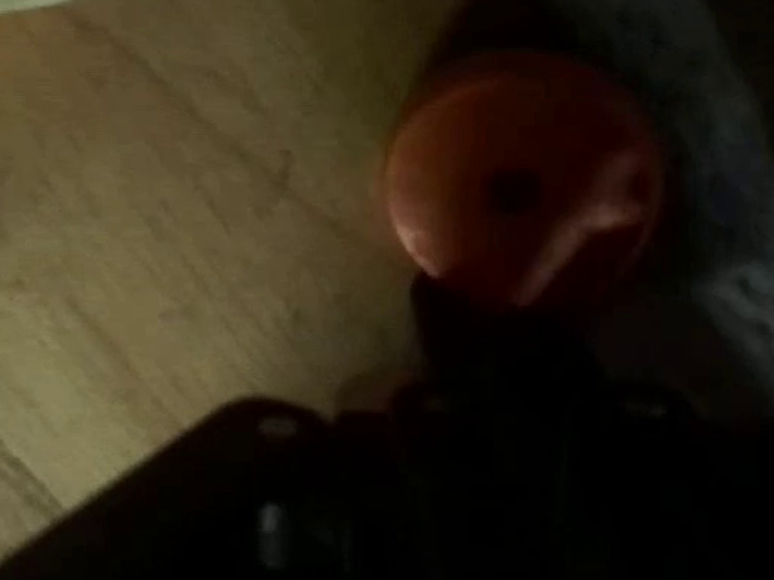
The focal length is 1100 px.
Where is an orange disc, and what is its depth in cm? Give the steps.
Pixel: (521, 162)
Opposite edges: (384, 178), (663, 178)
Apparent size = 663 - 384 = 279 px
Actual size ≈ 3.4 cm
Depth = focal length × actual size / apparent size = 1100 × 3.4 / 279 = 13.4 cm
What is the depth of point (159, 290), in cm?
16.6
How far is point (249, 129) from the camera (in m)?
0.16
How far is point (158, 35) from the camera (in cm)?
15.2
